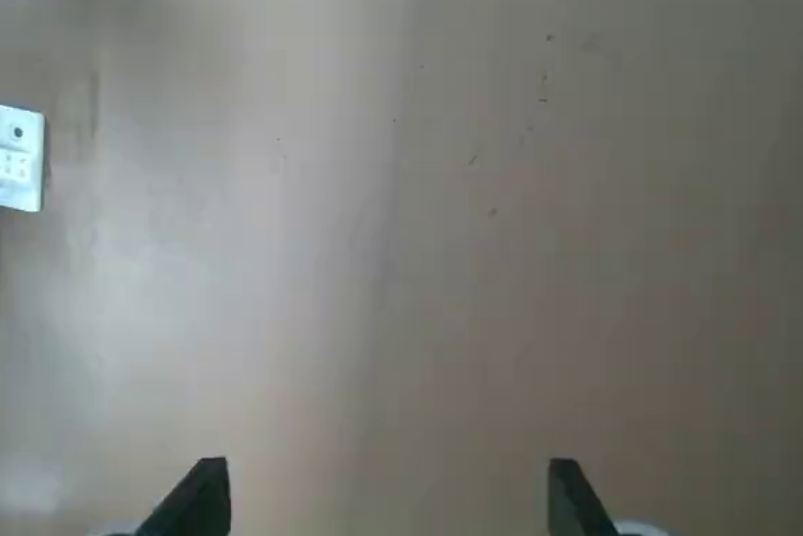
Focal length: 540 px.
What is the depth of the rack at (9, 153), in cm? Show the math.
Actual size ~ 10.0 cm
Edges: (9, 107), (9, 207)
Apparent size = 207 - 107 = 100 px
Distance from the camera = focal length * actual size / apparent size = 540 * 10.0 / 100 = 54.0 cm
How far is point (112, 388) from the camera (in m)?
0.60
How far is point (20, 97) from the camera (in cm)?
52.8
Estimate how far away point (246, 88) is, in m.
0.52
